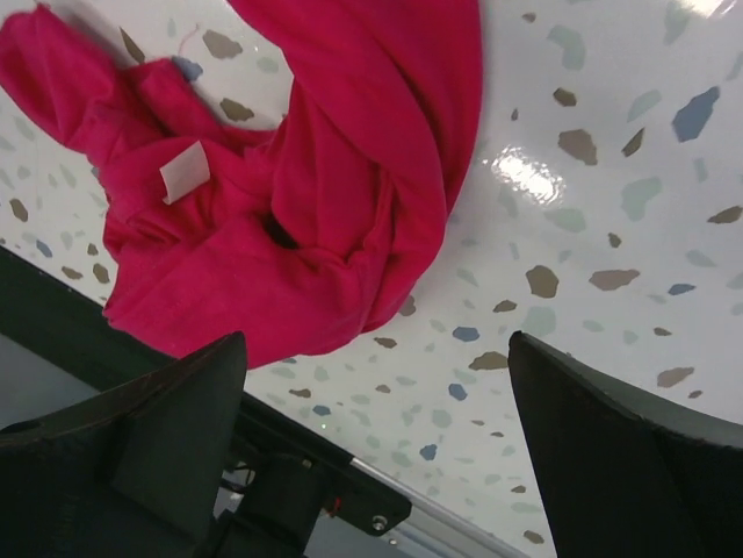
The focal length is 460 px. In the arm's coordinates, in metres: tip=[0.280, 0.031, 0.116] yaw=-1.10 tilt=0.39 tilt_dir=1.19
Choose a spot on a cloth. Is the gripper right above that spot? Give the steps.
Cloth: pixel (308, 237)
Spot straight below the gripper: (422, 234)
Gap right in the picture ~ -0.053 m
Gap up in the picture ~ -0.005 m
Picture right, in the arm's axes = (cos(yaw), sin(yaw)) = (cos(-1.10), sin(-1.10)) = (0.454, -0.891)
Picture up, in the arm's axes = (-sin(yaw), cos(yaw)) = (0.891, 0.454)
Move = gap right * picture right + gap up * picture up = -0.053 * (0.454, -0.891) + (-0.005) * (0.891, 0.454) = (-0.029, 0.045) m
New position = tip + move = (0.280, 0.031) + (-0.029, 0.045) = (0.251, 0.076) m
Length of the move = sqrt((-0.029)**2 + 0.045**2) = 0.054 m
Lined up (within 0.02 m)? 0.054 >= 0.02, so no
